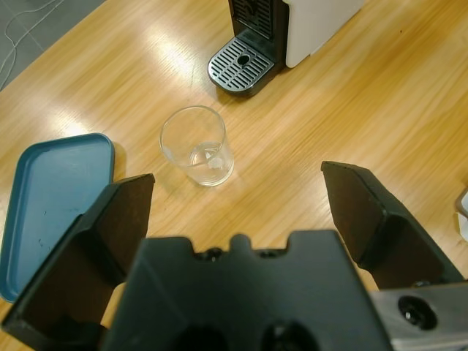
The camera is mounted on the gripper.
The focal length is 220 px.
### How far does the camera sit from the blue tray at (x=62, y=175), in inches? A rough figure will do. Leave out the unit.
13

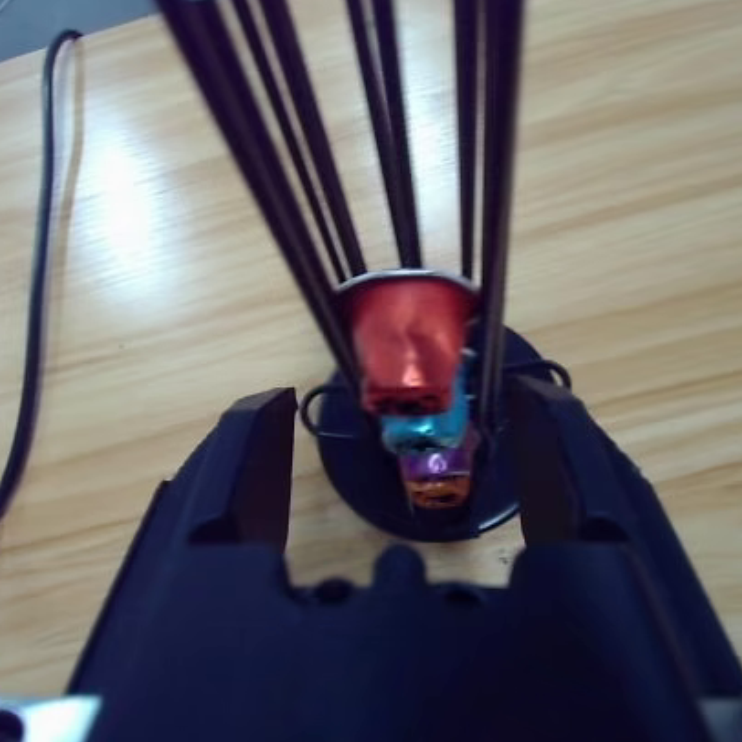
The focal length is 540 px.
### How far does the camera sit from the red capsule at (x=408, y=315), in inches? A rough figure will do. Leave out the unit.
4

